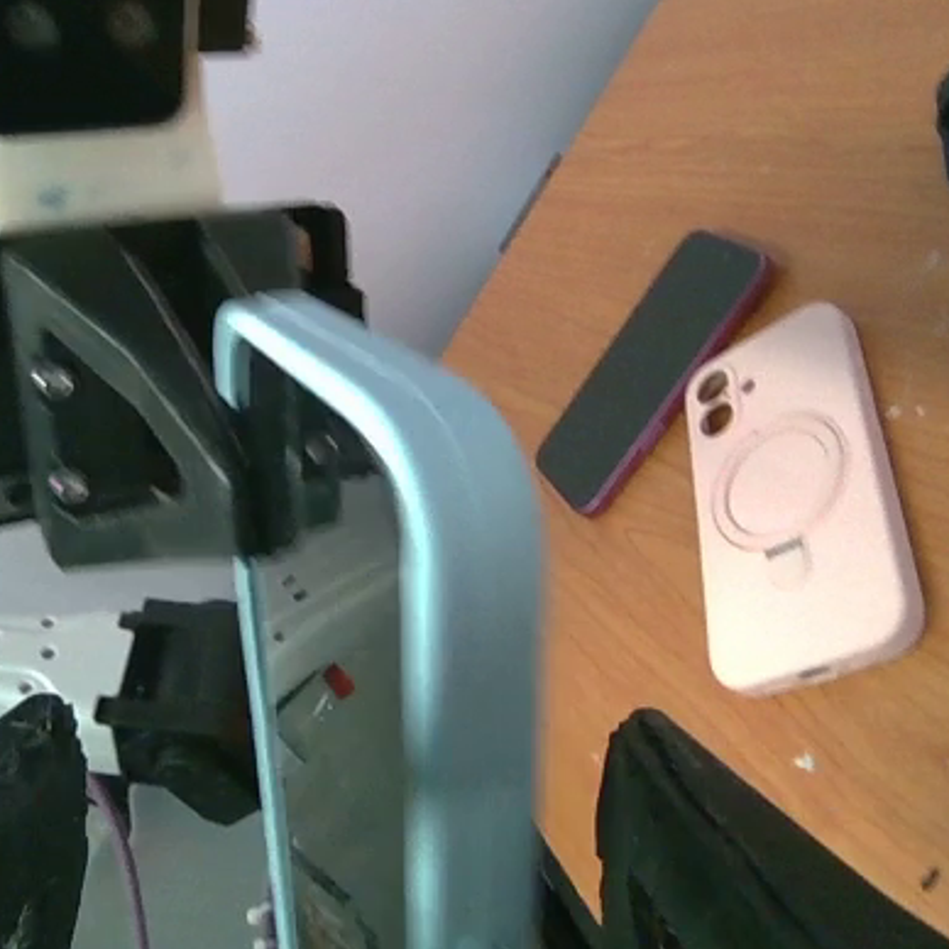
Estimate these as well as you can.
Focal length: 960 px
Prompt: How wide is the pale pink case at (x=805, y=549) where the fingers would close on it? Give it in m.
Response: 0.074 meters

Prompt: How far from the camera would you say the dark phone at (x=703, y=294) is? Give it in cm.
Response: 44.9 centimeters

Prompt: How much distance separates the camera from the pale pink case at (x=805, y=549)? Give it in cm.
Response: 33.2 centimeters

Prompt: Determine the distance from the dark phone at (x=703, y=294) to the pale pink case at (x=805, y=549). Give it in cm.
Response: 15.7 centimeters

